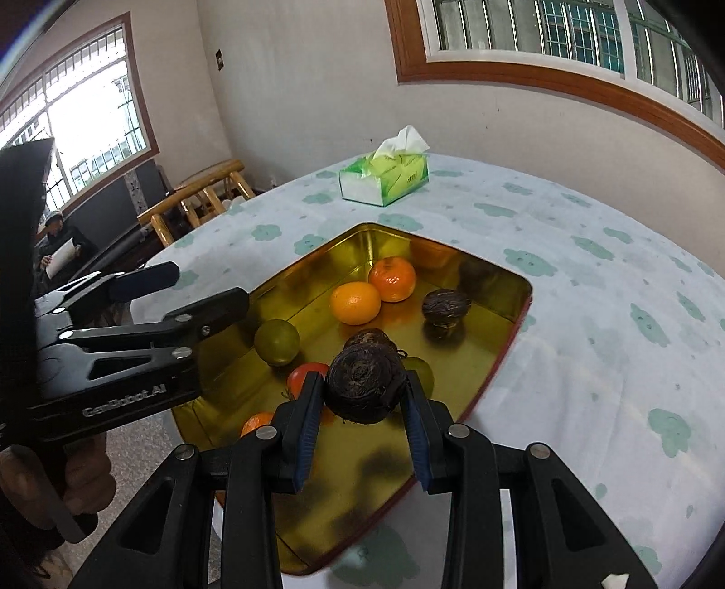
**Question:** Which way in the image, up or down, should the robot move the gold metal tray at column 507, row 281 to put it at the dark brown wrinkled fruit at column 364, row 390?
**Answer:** down

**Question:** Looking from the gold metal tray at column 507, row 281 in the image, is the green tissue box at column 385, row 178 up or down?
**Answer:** up

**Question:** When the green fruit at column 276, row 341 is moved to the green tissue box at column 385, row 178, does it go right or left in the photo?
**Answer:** right

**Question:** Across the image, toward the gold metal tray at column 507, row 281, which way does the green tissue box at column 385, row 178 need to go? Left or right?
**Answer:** right

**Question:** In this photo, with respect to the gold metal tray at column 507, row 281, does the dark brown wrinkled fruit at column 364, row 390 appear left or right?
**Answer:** left

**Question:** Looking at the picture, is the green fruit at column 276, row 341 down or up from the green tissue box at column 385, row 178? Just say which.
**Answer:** down

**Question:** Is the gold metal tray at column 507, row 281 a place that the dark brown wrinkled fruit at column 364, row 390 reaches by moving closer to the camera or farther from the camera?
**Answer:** farther

